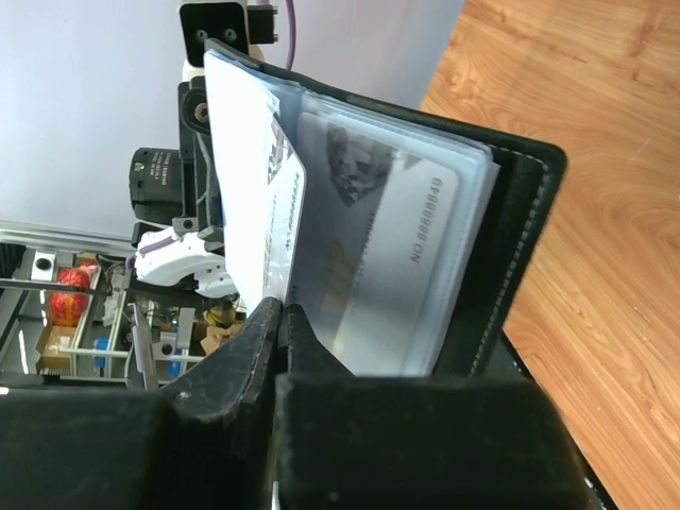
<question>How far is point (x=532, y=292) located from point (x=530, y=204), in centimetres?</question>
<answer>39.4</answer>
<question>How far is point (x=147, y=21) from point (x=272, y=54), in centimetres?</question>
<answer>18.8</answer>
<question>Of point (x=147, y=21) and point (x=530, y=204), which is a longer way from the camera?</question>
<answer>point (x=147, y=21)</answer>
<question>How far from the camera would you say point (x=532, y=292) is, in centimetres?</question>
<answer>46.8</answer>
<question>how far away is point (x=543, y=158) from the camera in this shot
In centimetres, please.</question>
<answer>10.3</answer>
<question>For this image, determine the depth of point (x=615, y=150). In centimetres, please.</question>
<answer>40.3</answer>
